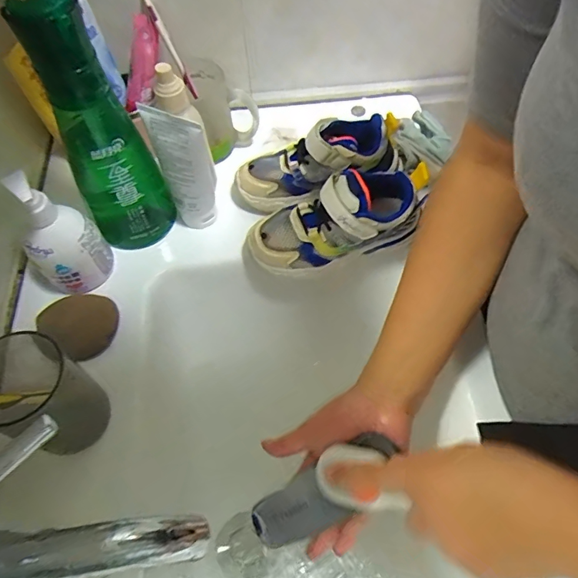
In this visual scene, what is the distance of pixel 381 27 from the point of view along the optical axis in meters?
0.538

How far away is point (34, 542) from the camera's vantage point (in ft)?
0.894

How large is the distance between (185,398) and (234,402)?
5.2 cm

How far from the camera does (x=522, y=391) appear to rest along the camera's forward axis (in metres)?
0.325

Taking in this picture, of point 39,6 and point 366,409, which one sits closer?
point 39,6

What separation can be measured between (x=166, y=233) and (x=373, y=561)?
39.6cm

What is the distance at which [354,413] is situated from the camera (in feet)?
1.323

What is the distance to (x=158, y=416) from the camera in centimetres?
46.6

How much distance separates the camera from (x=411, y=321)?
1.291 ft

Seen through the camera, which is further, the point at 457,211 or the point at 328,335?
the point at 328,335

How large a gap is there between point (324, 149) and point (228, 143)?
0.142 meters

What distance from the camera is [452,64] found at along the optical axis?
0.575 m

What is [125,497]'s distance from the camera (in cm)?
43.5

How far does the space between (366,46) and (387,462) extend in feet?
1.554

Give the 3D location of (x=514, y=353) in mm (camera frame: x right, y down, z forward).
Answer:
(164, 47, 332)

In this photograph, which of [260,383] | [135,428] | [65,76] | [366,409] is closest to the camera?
[65,76]

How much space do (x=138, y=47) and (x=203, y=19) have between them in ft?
0.285

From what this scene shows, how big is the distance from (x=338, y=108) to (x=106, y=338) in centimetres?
40.7

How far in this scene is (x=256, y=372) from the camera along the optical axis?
0.505 m

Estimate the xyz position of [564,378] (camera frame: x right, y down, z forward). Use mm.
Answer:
(171, 55, 284)

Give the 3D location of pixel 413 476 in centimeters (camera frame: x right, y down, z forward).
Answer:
(8.9, 13.3, 32.9)

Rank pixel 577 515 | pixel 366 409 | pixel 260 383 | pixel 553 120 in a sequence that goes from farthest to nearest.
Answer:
pixel 260 383
pixel 366 409
pixel 577 515
pixel 553 120

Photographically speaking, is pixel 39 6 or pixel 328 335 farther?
pixel 328 335
